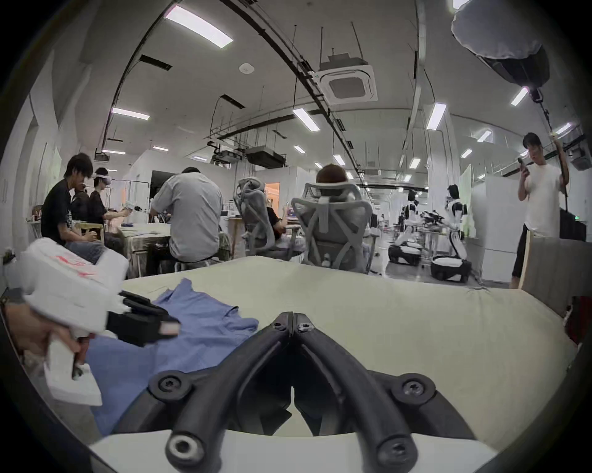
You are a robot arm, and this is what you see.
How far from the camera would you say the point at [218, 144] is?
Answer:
~20.9 ft
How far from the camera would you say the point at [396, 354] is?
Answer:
~1.0 ft
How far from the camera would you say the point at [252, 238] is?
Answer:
~5.3 ft
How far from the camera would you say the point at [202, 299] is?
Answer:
~1.7 ft
